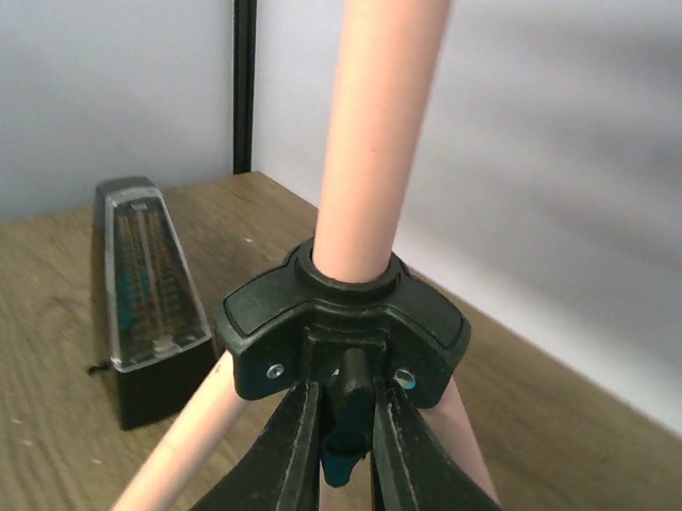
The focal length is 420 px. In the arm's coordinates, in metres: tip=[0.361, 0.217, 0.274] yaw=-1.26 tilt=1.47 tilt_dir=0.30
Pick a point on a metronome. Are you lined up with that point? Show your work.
Metronome: at (155, 348)
Where the gripper would land if lowered vertically: (345, 405)
Gap right in the image ≈ -0.129 m
Gap up in the image ≈ 0.186 m
Image right, in the arm's axes = (cos(yaw), sin(yaw)) = (cos(-1.26), sin(-1.26)) = (0.306, -0.952)
Image up, in the arm's axes = (-sin(yaw), cos(yaw)) = (0.952, 0.306)
Move = gap right · image right + gap up · image up = -0.129 · (0.306, -0.952) + 0.186 · (0.952, 0.306) = (0.138, 0.180) m
Goal = tip + move = (0.361, 0.217) + (0.138, 0.180) = (0.499, 0.397) m
Length of the move = √(0.138² + 0.180²) = 0.227 m
Lined up (within 0.02 m)? 0.227 ≥ 0.02, so no
